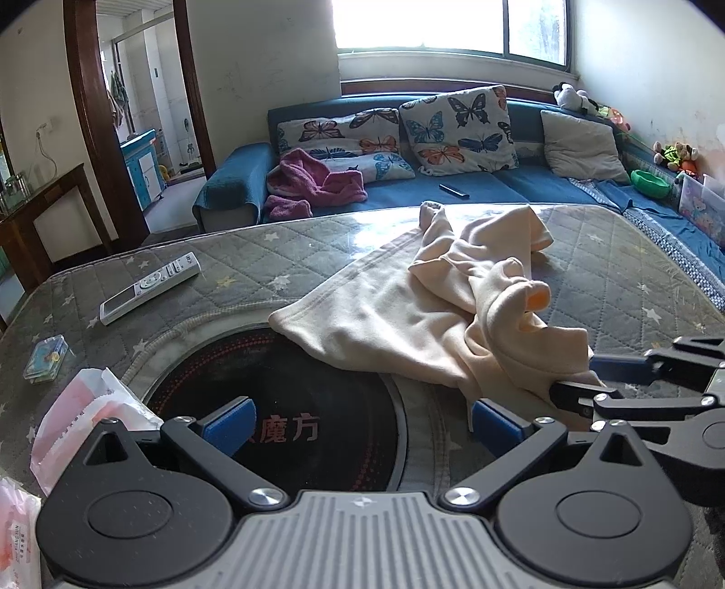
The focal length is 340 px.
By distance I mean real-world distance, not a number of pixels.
How far are the spot at (x=358, y=313) and the spot at (x=284, y=72) from each other?
Just about 173 cm.
hey which is further back, the spot at (x=358, y=313) or the spot at (x=517, y=427)
Probably the spot at (x=358, y=313).
In this picture, how far from the camera is the spot at (x=195, y=63)?
Its depth is about 123 cm.
